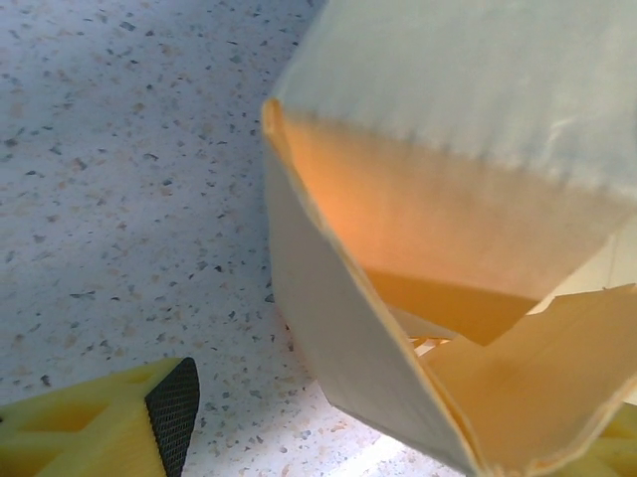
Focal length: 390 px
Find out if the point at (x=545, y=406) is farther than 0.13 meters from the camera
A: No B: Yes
A
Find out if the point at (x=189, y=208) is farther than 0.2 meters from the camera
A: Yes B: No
B
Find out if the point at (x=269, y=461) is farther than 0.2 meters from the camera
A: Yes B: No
B
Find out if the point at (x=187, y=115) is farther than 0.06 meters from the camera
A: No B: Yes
B
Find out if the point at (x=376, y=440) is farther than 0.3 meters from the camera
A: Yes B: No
B
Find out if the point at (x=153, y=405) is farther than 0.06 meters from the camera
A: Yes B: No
A
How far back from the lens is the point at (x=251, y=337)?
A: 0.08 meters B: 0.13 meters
B
